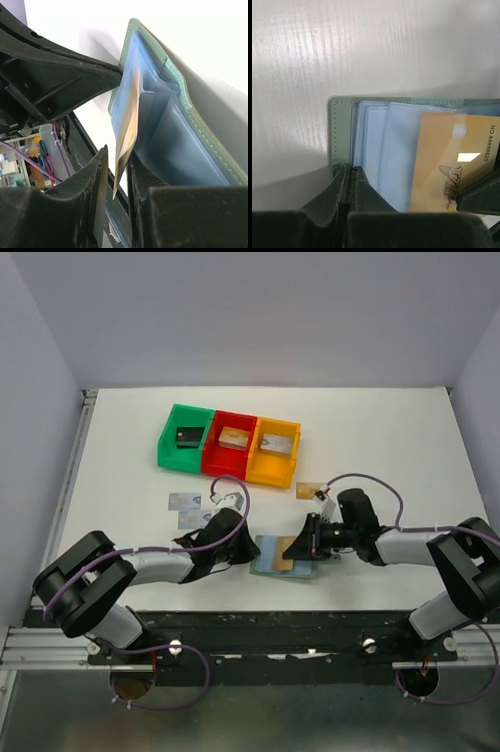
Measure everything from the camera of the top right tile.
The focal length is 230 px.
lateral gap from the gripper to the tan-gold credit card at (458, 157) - 2.7 inches to the right
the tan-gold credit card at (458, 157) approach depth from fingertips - 0.4 inches
